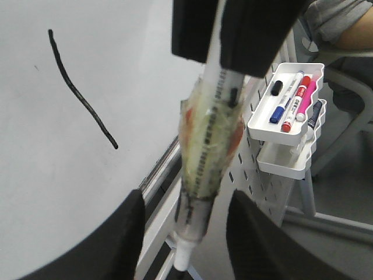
Input: Estimate how far the marker tray at (285, 117) lies from the spot at pixel (4, 90) in the physical scene.
Output: 428 mm
Input: What is the depth separation between the spot at pixel (31, 132) and the spot at pixel (88, 225), the farther of the two?
Output: 40 mm
Input: Is the spot at pixel (4, 90) located more distant from the camera compared to the marker tray at (285, 117)? Answer yes or no.
Output: no
Input: Figure out whether the spot at pixel (200, 120) or the spot at pixel (69, 183) is nearer the camera.
Output: the spot at pixel (200, 120)
Input: Would you say the spot at pixel (261, 254) or the spot at pixel (300, 168) is farther from the camera?
Output: the spot at pixel (300, 168)
Input: I'm wondering how far the spot at pixel (88, 225) is from the spot at pixel (31, 132).
Output: 85 mm
Input: Say how far the spot at pixel (261, 254) is from the spot at pixel (200, 120).
Output: 42 mm
